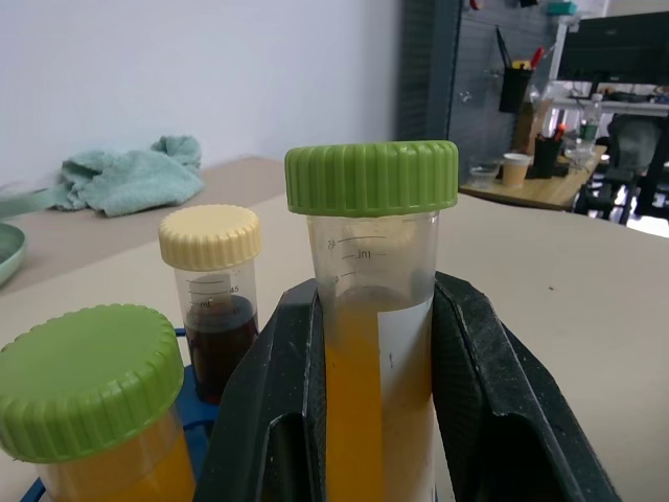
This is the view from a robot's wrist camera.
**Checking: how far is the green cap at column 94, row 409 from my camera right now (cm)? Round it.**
7 centimetres

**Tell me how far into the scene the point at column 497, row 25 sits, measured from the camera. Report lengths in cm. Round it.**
106 centimetres

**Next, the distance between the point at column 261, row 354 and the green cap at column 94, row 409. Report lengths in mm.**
32 millimetres

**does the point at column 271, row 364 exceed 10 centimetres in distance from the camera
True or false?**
False

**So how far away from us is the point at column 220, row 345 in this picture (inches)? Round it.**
6 inches

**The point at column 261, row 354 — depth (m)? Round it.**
0.07 metres

